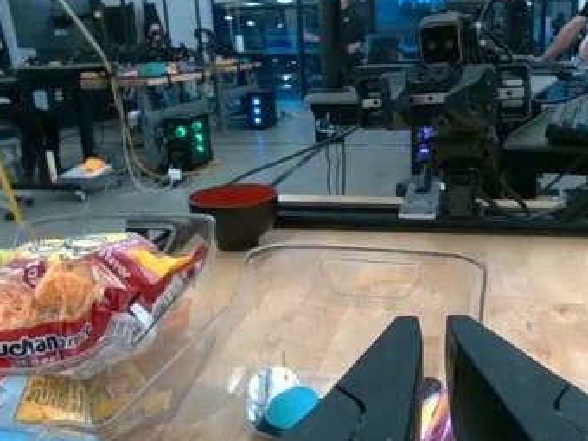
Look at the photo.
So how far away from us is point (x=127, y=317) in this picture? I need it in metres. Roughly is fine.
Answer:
Maybe 0.34 m.
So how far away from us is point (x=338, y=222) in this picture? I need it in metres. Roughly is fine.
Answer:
Maybe 0.78 m.
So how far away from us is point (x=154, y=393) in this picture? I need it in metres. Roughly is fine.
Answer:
Maybe 0.41 m.
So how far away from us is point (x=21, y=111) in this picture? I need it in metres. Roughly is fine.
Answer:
Maybe 3.97 m.
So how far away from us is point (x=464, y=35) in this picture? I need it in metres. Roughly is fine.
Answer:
Maybe 0.57 m.
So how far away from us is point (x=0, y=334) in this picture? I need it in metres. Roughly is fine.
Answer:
Maybe 0.32 m.
